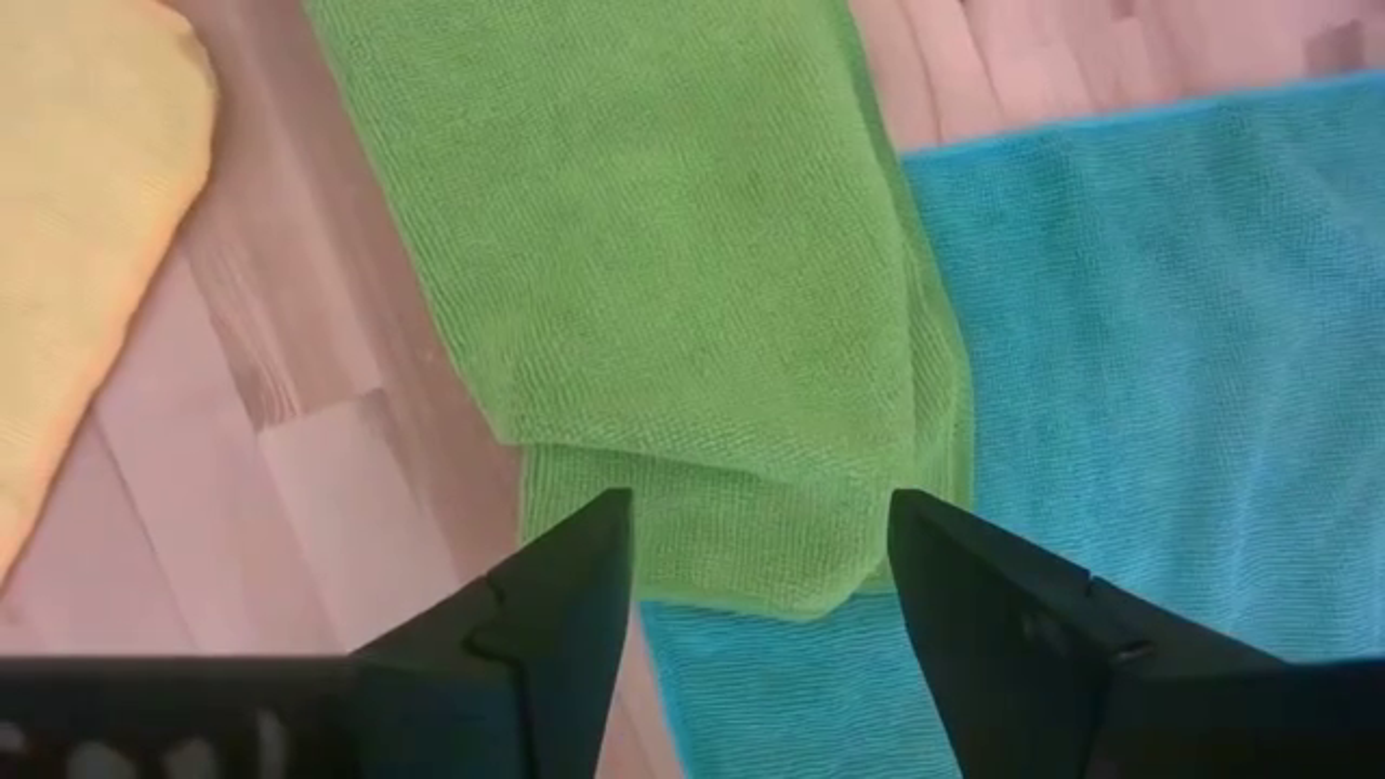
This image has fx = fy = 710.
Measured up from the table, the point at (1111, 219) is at 0.00 m.
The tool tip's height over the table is 0.11 m.
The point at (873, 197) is 0.03 m above the table.
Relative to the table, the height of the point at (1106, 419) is 0.00 m.
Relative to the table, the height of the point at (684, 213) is 0.03 m.
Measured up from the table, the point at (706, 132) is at 0.02 m.
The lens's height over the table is 0.22 m.
